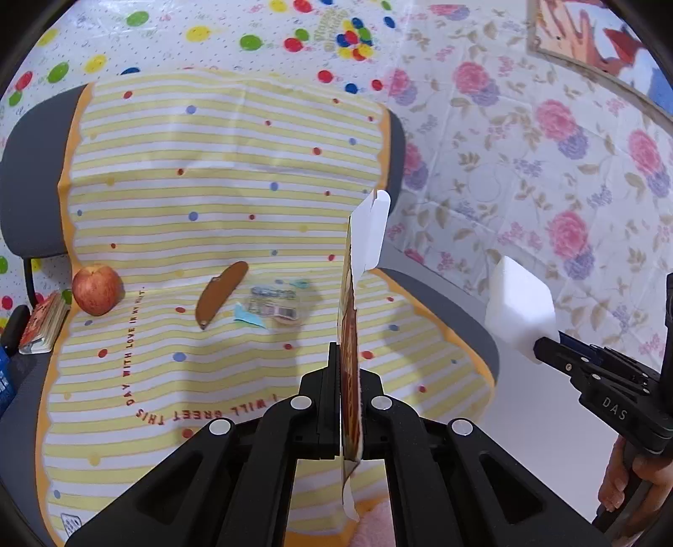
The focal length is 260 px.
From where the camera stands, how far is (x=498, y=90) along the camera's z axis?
1.367 ft

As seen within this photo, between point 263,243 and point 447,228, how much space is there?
48.8 cm

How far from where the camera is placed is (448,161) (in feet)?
1.949

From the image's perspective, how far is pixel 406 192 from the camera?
28.26 inches

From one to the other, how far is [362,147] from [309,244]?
0.212 metres

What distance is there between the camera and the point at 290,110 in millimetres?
354

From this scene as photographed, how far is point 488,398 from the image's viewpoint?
0.291 m

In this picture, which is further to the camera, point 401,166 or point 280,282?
point 401,166

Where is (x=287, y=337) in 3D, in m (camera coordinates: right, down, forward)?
(-0.062, 0.061, 0.309)

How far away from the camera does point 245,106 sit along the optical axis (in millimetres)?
307

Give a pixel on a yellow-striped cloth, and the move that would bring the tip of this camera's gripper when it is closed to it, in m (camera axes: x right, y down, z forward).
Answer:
[210, 176], offset (-0.185, -0.193, 0.188)

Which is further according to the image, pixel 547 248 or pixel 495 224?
pixel 495 224

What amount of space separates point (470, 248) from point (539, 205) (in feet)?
0.727

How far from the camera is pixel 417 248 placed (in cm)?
73.6

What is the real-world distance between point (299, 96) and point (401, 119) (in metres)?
0.435

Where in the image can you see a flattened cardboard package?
[351, 336]

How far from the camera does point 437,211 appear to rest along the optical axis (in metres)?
0.660

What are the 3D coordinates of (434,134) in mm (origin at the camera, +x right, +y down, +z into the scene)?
(266, -422, 596)
